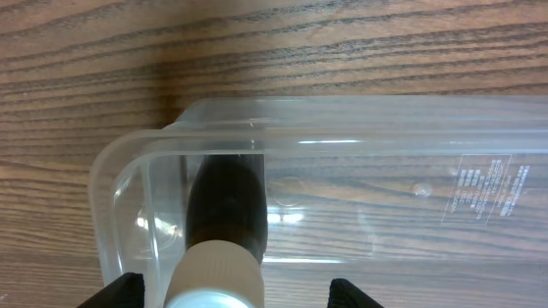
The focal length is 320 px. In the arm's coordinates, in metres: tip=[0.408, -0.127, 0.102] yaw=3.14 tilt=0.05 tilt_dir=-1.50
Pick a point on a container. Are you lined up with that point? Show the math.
Container: at (407, 176)
Where the gripper would land: (231, 289)
Gap right in the picture ≈ 0.107 m
Gap up in the picture ≈ -0.008 m, ignoring height (the point only appears above the landing spot because of the viewpoint)
Picture right, in the arm's axes = (cos(yaw), sin(yaw)) = (cos(3.14), sin(3.14)) = (-1.000, 0.002)
Picture up, in the arm's axes = (-sin(yaw), cos(yaw)) = (-0.002, -1.000)
Move = gap right × picture right + gap up × picture up = 0.107 × (-1.000, 0.002) + (-0.008) × (-0.002, -1.000) = (-0.107, 0.008) m
Goal = tip + move = (0.408, -0.127) + (-0.107, 0.008) = (0.301, -0.119) m
Distance to move = √((-0.107)² + 0.008²) = 0.107 m
Lined up (within 0.02 m)? 0.107 ≥ 0.02, so no
